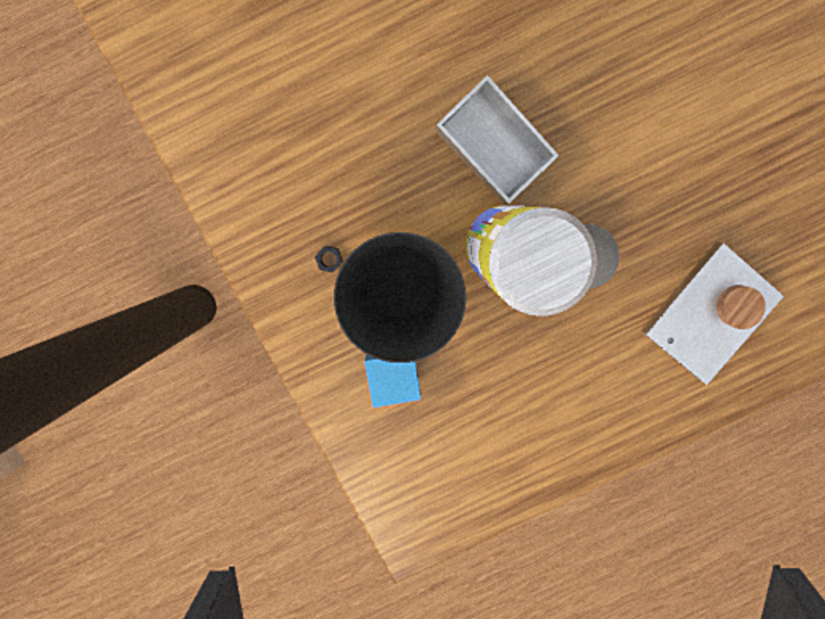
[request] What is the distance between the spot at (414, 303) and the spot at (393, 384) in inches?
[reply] approximately 2.3 inches
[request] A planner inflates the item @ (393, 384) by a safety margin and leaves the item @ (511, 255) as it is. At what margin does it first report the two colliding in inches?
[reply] approximately 2.6 inches
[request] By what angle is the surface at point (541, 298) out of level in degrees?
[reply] approximately 0 degrees
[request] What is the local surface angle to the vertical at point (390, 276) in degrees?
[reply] approximately 90 degrees
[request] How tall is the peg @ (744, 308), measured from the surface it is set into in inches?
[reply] approximately 0.4 inches
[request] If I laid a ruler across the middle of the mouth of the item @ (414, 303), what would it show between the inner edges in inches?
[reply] approximately 2.9 inches
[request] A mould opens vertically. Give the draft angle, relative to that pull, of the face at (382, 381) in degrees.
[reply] approximately 90 degrees
